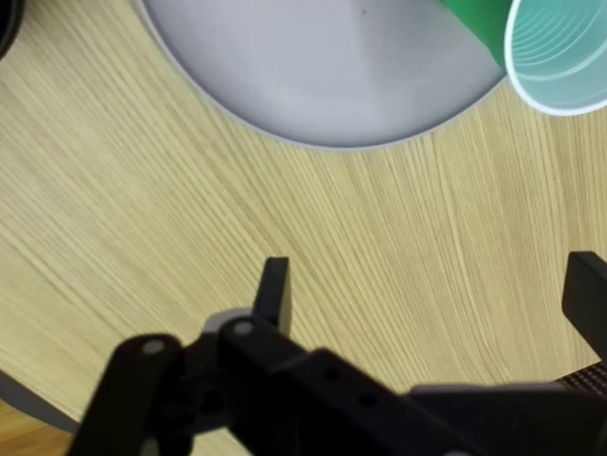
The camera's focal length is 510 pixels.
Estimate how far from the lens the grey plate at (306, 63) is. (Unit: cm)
approximately 32.7 centimeters

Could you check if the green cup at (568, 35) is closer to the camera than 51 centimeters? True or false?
true

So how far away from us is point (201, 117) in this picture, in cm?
approximately 34.3 centimeters

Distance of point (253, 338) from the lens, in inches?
approximately 4.2 inches

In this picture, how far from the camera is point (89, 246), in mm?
approximately 391 millimeters

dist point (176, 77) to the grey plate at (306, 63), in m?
approximately 0.083 meters

